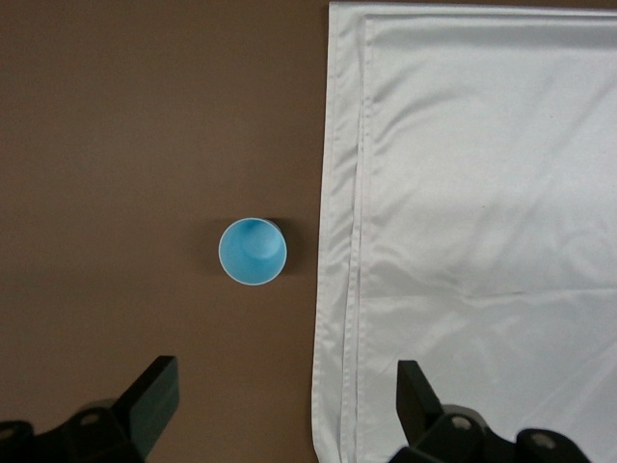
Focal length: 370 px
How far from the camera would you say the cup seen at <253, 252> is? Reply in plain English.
It's about 0.499 m away.

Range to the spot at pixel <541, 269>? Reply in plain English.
0.506 m, roughly.

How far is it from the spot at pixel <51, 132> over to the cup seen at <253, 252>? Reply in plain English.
I'd say 0.298 m.

